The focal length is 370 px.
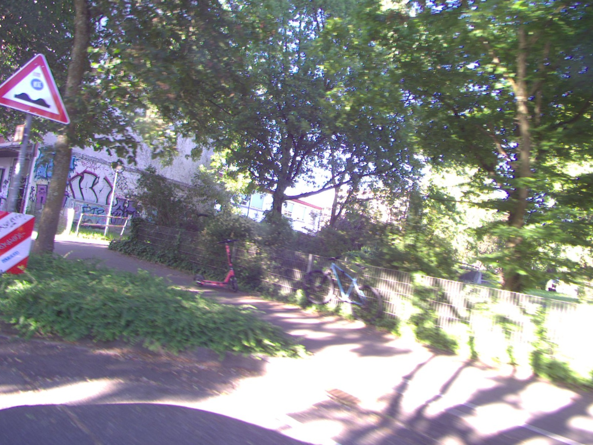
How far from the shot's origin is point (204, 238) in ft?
34.5

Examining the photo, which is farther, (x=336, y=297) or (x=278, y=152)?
(x=278, y=152)

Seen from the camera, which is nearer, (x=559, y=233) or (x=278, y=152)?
(x=559, y=233)

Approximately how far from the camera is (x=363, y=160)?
14.5 meters

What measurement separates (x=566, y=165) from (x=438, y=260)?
3.18 meters

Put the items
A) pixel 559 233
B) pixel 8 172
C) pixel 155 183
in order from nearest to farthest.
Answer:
pixel 559 233, pixel 155 183, pixel 8 172

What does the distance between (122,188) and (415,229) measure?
19.8 meters

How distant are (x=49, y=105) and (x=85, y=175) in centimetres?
1848

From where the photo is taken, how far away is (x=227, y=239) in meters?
9.85

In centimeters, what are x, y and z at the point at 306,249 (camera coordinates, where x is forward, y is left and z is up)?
(992, -27, -71)

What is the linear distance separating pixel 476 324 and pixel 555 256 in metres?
2.27

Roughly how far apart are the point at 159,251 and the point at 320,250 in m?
5.50

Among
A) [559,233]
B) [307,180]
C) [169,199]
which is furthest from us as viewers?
[307,180]

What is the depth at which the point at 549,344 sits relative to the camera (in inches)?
247

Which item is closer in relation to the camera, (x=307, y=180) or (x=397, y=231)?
(x=397, y=231)

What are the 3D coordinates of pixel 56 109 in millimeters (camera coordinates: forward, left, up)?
(4852, 3119, 1403)

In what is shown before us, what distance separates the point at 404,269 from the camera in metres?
7.89

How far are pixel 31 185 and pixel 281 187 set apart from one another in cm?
1337

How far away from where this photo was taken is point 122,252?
12.9 meters

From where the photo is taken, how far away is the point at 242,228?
388 inches

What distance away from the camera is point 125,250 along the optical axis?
12863 mm

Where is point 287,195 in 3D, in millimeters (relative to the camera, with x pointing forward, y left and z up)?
(16888, 408, 1164)

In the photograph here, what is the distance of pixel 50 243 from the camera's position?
626 centimetres
